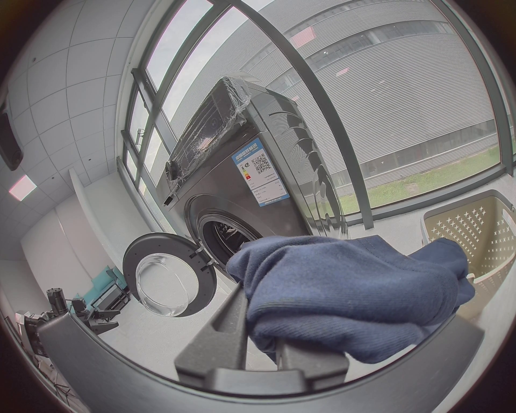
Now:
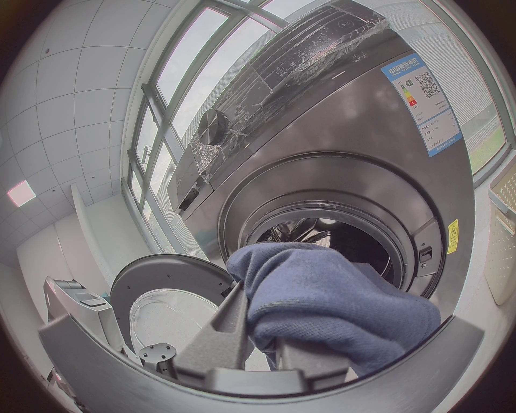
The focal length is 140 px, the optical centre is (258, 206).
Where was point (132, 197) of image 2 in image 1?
[128, 174]
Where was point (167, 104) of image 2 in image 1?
[156, 90]
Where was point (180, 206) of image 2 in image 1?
[164, 203]
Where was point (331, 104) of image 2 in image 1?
[214, 174]
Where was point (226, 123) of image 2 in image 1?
[177, 170]
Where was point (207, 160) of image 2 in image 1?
[173, 185]
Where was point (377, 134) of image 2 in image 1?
[234, 191]
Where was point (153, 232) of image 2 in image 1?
[149, 206]
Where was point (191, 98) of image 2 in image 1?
[178, 85]
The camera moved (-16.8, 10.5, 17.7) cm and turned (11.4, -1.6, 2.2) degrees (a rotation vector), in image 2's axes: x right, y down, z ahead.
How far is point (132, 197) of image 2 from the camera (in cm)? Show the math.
In image 1: (128, 174)
Lens distortion: too large to triangulate
Depth ≈ 293.2 cm
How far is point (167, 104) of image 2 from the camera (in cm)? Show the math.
In image 1: (156, 90)
Lens distortion: too large to triangulate
Depth ≈ 131.9 cm
